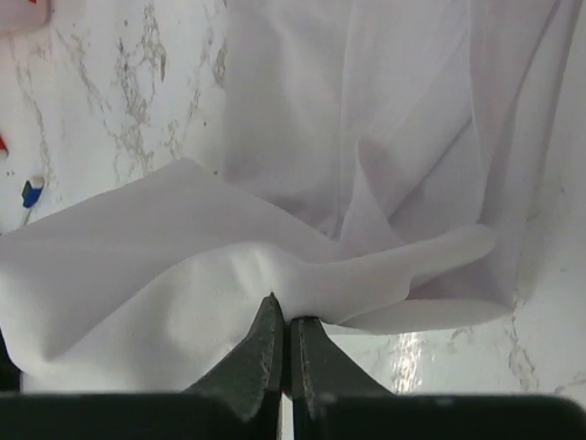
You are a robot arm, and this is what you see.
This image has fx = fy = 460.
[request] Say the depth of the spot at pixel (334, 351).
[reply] 9.8 cm
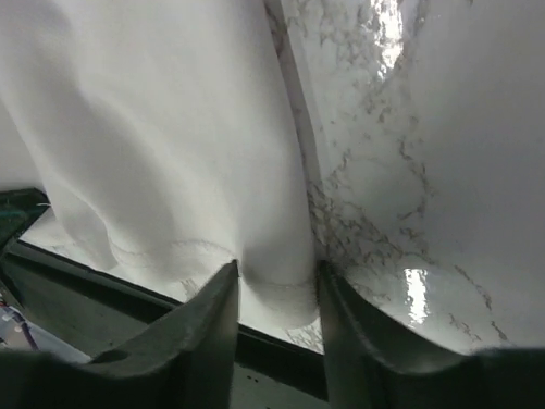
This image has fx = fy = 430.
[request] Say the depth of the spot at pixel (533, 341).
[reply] 11.6 cm
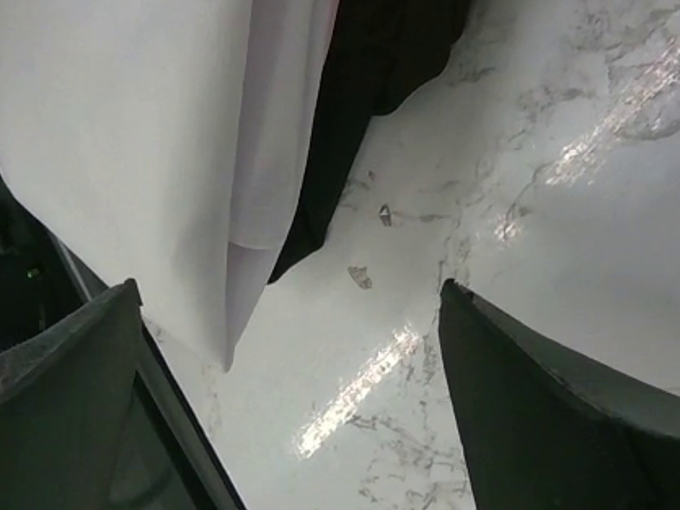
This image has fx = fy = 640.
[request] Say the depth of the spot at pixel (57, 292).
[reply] 38.4 cm
